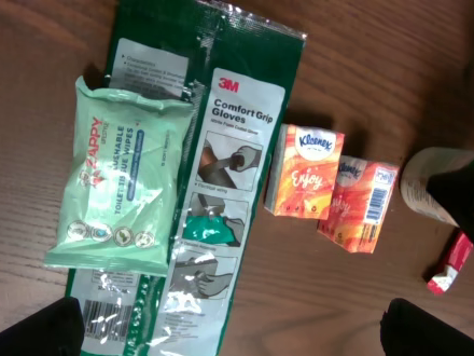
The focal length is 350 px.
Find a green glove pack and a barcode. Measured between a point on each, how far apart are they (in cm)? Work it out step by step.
Green glove pack: pixel (199, 53), depth ≈ 25.4 cm
Barcode: pixel (106, 316), depth ≈ 27.4 cm
Difference across the image ≈ 21.2 cm
Depth difference = 27.4 - 25.4 = 2.0 cm
Total distance = √(difference across the image² + depth difference²) = √(21.2² + 2.0²) = 21.3 cm
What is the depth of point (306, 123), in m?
0.302
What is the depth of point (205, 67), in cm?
25.6
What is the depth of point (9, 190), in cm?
24.8
